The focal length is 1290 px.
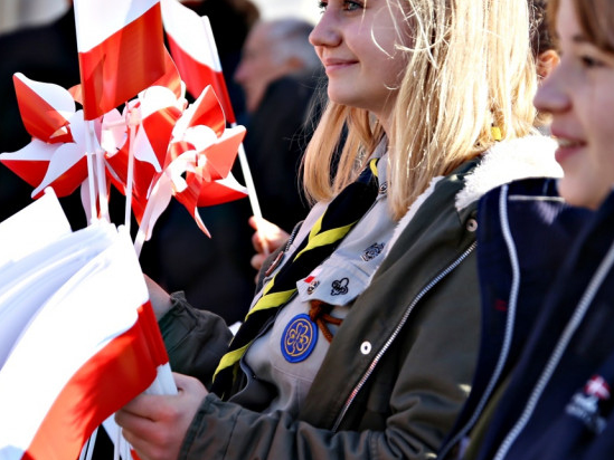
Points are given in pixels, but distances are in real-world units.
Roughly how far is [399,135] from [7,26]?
692cm

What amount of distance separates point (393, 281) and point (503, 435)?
19.2 inches

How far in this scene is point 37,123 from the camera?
7.68ft

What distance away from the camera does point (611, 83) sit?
1.38 meters

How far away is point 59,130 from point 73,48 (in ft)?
5.30

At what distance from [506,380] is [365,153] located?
3.29 ft

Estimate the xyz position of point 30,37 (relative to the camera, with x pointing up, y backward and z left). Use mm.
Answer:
(584, -3905, 835)

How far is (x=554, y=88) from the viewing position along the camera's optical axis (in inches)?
57.0

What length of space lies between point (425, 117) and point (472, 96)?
0.08 m

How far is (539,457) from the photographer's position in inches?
52.1

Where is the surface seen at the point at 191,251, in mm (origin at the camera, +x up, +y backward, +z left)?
(-62, -3687, 329)

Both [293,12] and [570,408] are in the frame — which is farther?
[293,12]

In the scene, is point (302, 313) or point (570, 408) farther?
point (302, 313)

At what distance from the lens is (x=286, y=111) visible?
406cm

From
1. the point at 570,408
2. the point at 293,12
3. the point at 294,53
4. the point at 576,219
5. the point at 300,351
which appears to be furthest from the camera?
the point at 293,12

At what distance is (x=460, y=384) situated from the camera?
68.3 inches

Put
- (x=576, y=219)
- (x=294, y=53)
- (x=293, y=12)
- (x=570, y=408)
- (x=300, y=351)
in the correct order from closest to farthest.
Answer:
(x=570, y=408) < (x=576, y=219) < (x=300, y=351) < (x=294, y=53) < (x=293, y=12)

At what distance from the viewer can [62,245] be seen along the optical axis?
187 cm

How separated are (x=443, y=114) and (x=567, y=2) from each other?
0.55 m

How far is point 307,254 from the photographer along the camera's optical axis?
2.12 meters

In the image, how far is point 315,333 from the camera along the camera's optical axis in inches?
77.6

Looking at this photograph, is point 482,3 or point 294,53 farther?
point 294,53

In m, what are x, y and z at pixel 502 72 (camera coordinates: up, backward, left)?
(0.26, -2.08, -0.32)
